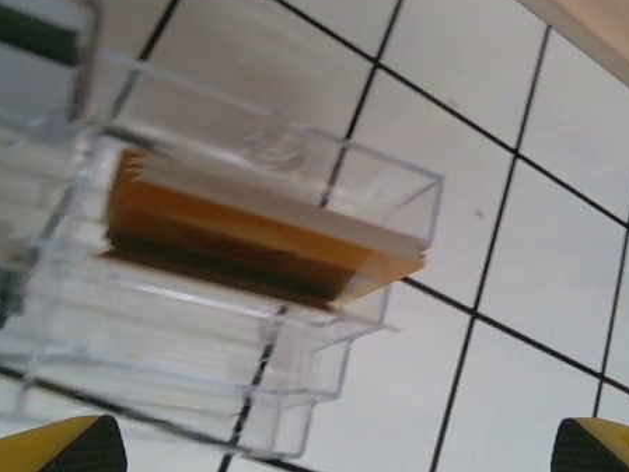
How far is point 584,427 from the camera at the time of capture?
83 mm

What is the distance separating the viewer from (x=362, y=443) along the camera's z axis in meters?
0.251

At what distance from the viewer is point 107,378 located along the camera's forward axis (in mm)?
212

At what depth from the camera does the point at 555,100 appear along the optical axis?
1.119 feet

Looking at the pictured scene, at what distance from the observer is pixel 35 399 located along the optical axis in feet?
0.662

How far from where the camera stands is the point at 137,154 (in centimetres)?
13.8

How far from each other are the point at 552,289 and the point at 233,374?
0.191 m

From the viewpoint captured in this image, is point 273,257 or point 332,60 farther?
point 332,60

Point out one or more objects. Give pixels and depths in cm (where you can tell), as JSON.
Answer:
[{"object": "clear box", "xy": [236, 385]}, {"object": "tan card", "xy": [252, 238], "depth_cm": 16.1}]

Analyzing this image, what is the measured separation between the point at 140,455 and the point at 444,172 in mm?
200

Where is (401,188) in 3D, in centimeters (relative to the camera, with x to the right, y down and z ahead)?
(4.5, -2.4, 28.3)

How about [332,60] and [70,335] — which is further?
[332,60]

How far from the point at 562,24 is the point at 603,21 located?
1.41 inches

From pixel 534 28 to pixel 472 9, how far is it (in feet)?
0.161

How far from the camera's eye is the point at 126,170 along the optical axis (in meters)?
0.137

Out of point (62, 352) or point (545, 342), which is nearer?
point (62, 352)

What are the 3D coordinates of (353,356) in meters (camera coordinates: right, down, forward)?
(0.018, 0.056, 0.257)

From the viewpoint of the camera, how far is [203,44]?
0.253m
